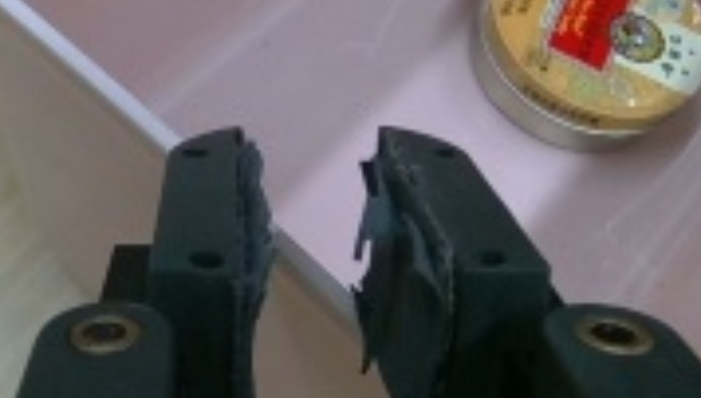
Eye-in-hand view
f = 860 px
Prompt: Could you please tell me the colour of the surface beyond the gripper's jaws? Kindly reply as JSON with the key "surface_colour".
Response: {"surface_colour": "pale pink"}

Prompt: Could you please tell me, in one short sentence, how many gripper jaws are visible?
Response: There are two gripper jaws visible.

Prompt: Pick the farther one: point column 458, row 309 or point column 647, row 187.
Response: I'd go with point column 647, row 187.

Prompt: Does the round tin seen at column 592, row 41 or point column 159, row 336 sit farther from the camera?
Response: I'd go with the round tin seen at column 592, row 41.

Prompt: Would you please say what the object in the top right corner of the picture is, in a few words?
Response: A round tin

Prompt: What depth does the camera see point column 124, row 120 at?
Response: 95 mm, roughly.

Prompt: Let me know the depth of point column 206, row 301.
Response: 75 mm.

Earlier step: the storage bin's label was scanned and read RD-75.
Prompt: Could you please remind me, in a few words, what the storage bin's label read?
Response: It read RD-75

